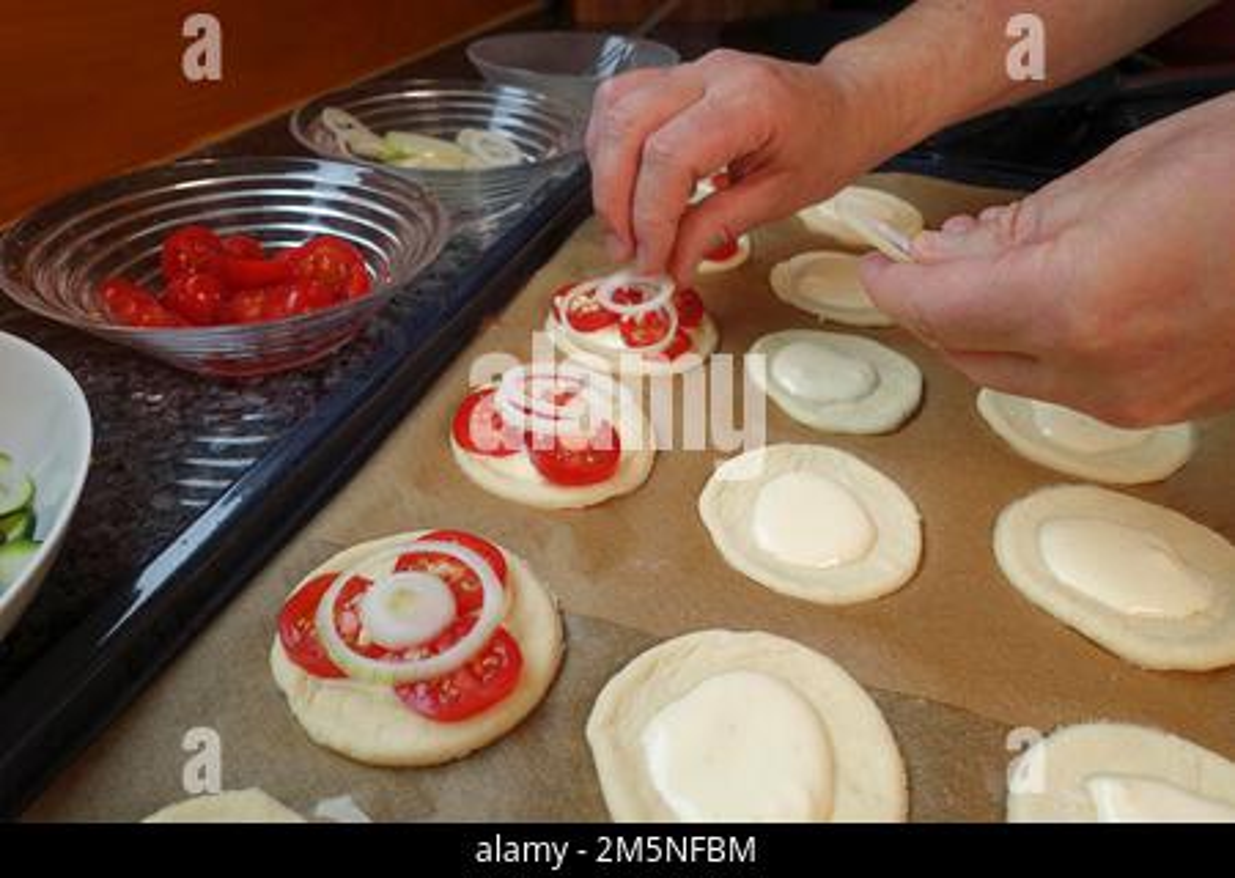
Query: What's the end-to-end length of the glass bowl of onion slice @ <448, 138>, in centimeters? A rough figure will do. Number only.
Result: 15
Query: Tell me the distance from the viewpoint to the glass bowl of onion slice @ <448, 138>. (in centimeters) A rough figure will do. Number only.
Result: 82
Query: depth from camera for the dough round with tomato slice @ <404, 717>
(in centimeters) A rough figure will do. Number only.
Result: 47
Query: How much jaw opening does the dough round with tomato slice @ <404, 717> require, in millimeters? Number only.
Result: 89
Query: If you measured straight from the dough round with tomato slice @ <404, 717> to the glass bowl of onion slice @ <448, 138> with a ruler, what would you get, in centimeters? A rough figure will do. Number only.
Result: 44
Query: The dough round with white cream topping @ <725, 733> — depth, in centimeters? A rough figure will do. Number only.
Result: 47
